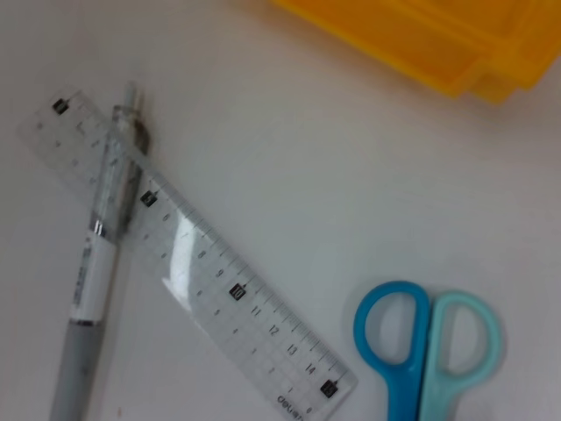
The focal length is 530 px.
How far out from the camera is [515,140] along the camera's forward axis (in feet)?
0.672

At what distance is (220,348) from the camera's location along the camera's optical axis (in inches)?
7.90

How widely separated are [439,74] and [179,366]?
141 millimetres

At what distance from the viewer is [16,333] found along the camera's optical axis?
0.209 meters

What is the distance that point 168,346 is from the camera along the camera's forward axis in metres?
0.203

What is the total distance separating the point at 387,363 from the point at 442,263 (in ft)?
0.139

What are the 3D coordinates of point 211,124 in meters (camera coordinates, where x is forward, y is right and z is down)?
(0.215, -0.030, -0.035)

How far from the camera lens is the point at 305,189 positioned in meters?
0.208

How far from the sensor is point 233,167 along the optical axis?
21.2 centimetres

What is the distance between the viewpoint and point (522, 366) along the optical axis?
19.3 cm

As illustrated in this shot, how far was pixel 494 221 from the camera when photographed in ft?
0.660

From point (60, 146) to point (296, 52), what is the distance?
0.102 m

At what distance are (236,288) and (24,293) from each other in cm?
8.4

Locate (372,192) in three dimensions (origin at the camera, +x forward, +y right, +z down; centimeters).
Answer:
(20.6, 3.4, -0.7)
